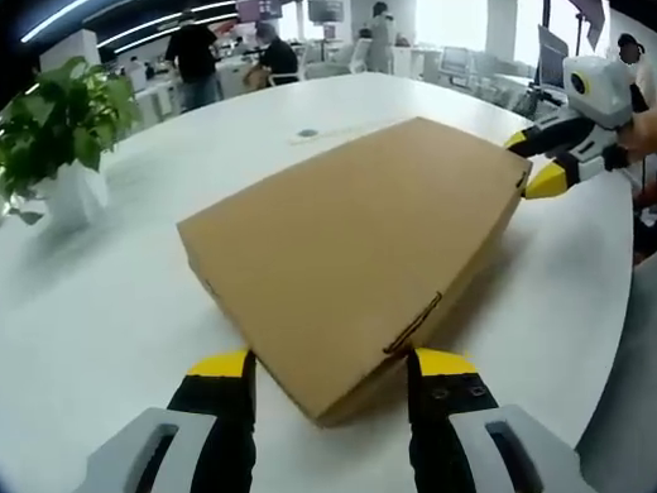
Which one is more distant from the lens: point (450, 92) or point (239, 113)?
=> Point (450, 92)
Which one is more distant from the lens: point (388, 81) or point (128, 199)?
=> Point (388, 81)
Which one is more distant from the lens: point (262, 135) or point (105, 278)?
=> Point (262, 135)
